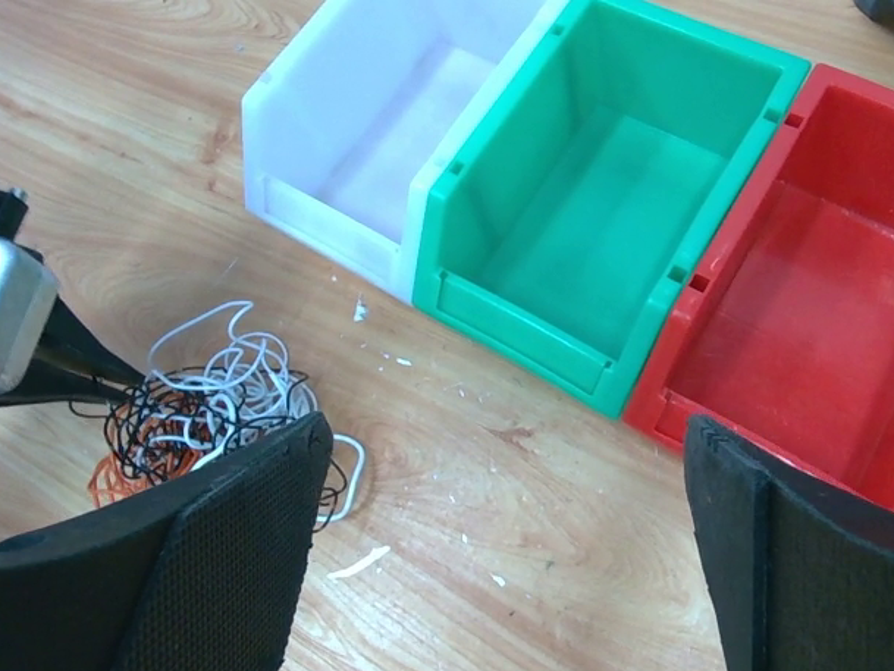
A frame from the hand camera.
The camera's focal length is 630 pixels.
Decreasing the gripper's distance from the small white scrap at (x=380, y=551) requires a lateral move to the left.
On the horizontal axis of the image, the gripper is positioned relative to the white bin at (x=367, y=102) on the right.
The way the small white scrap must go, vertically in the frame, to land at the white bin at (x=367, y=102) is up.
